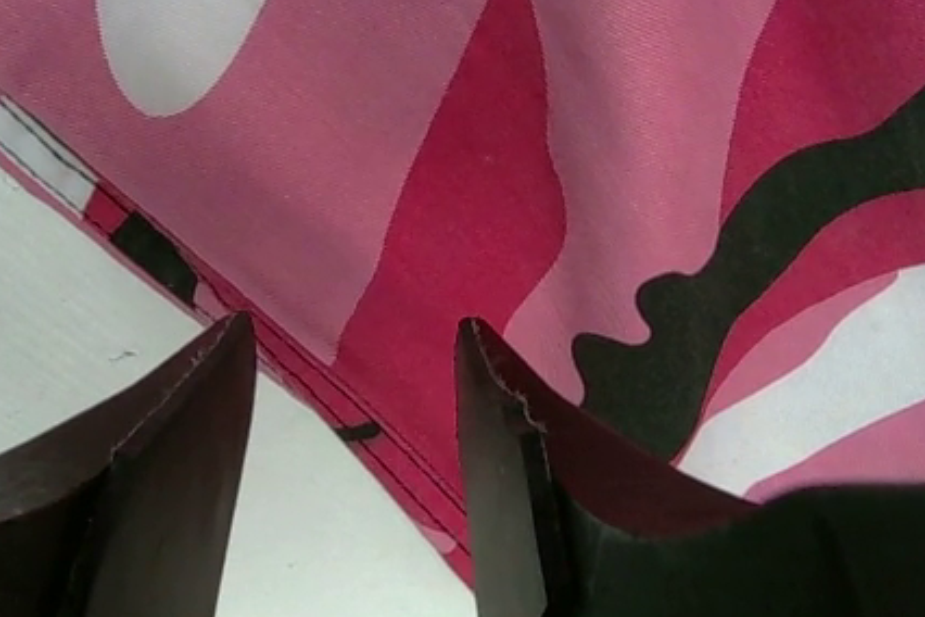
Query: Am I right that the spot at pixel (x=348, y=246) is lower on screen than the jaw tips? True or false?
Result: False.
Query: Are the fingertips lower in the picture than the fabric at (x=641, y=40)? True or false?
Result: True.
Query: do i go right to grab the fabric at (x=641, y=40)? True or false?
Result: True
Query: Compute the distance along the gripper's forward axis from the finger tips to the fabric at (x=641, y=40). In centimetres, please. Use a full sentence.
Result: The fabric at (x=641, y=40) lies ahead of the gripper tips, along the gripper axis, by 5.1 centimetres.
